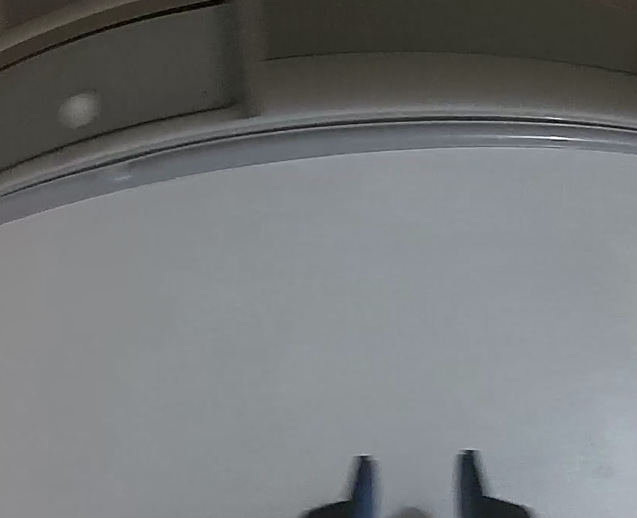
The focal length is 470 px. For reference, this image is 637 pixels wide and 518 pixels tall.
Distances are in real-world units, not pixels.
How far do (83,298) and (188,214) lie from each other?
0.070 meters

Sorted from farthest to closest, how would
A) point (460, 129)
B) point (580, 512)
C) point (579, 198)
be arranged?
point (460, 129)
point (579, 198)
point (580, 512)

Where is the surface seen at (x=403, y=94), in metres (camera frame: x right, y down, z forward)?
(0.060, -0.129, 0.347)

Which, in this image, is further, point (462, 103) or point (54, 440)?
point (462, 103)

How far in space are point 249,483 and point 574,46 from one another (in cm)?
52.6

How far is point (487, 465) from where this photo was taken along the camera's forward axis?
0.130 meters

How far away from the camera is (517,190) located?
0.245 m

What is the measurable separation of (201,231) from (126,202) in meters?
0.066

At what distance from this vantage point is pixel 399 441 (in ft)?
0.459

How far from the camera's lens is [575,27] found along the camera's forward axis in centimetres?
41.8

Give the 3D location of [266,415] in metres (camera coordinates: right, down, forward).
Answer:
(-0.019, 0.051, 0.151)

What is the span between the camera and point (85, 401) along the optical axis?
16.1cm

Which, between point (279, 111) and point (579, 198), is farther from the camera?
point (279, 111)

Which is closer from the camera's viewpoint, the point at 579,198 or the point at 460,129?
the point at 579,198

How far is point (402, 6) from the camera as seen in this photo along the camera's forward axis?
40.9 centimetres

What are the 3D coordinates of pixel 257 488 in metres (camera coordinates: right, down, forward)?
(-0.021, 0.069, 0.132)

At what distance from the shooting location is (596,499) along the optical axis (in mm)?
115

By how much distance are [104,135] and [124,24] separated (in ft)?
0.300

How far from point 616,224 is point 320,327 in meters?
0.173

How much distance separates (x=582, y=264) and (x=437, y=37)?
0.327 m

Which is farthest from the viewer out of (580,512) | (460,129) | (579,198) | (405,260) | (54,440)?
(460,129)

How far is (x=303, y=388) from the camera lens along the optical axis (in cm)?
15.9

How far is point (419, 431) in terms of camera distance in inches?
5.58
